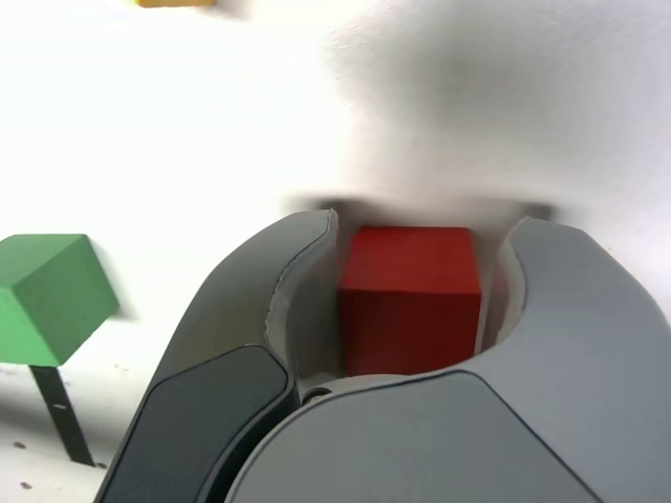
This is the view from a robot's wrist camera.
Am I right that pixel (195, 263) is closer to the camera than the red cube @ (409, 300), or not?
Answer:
nope
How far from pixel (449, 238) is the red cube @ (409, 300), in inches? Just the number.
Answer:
1.3
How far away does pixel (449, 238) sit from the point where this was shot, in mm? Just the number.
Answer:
137
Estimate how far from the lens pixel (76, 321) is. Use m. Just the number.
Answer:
0.172
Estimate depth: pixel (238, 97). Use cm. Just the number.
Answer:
13.3
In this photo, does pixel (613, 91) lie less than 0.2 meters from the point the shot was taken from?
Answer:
yep
